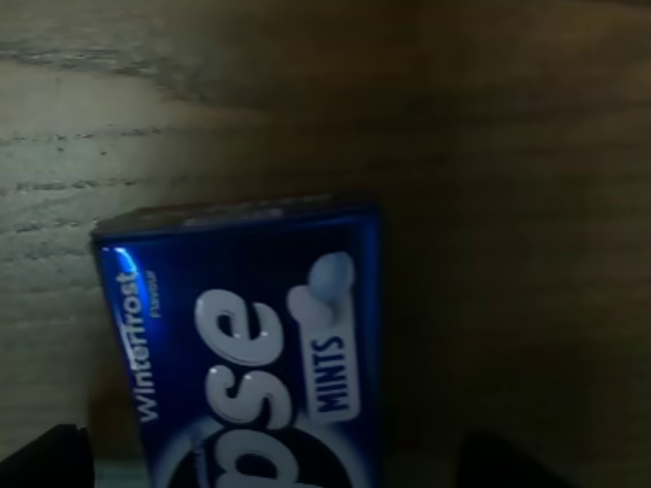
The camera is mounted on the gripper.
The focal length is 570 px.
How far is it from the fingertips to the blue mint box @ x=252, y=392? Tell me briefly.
1.7 centimeters from the fingertips.
